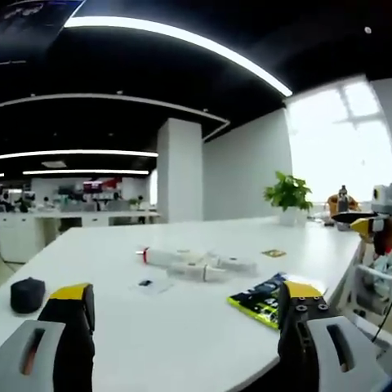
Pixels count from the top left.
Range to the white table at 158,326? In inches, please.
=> 6.5 in.
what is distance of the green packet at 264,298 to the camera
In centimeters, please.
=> 21.9 cm.
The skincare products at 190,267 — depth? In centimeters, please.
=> 31.7 cm.
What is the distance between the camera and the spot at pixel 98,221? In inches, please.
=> 84.8 in.
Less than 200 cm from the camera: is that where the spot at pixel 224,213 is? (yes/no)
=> No.
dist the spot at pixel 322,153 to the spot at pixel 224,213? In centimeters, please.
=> 244.4 cm.
